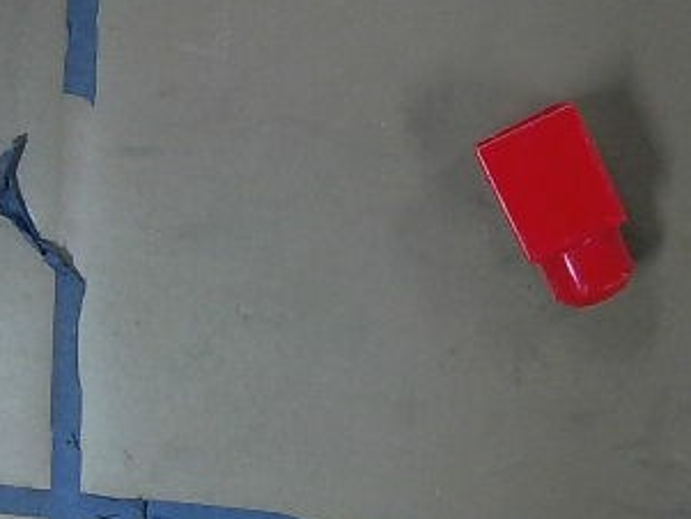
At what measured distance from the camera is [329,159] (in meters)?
0.336

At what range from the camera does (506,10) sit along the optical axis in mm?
323

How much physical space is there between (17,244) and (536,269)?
16.6cm

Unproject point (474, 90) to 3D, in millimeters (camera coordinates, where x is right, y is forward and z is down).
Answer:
(40, 328, -52)

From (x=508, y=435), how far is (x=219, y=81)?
0.476 feet

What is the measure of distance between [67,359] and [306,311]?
80mm

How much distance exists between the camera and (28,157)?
13.63 inches

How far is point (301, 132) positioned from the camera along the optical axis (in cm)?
33.5

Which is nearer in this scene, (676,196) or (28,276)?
(676,196)

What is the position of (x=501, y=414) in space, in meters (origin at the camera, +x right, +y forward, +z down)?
(0.051, 0.342, 0.050)

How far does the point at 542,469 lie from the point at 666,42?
0.141m

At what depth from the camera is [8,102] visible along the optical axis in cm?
34.4

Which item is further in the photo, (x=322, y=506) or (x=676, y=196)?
(x=322, y=506)

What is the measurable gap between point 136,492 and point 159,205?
9.7 centimetres

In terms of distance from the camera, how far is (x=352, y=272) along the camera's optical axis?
34.0cm

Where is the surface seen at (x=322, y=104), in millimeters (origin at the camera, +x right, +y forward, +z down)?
(-7, 333, -48)

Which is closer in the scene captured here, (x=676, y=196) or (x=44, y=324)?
(x=676, y=196)

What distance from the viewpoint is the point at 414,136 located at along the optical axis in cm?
33.2

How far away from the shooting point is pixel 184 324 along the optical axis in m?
0.349

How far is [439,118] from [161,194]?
9.1 cm

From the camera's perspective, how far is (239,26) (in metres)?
0.333
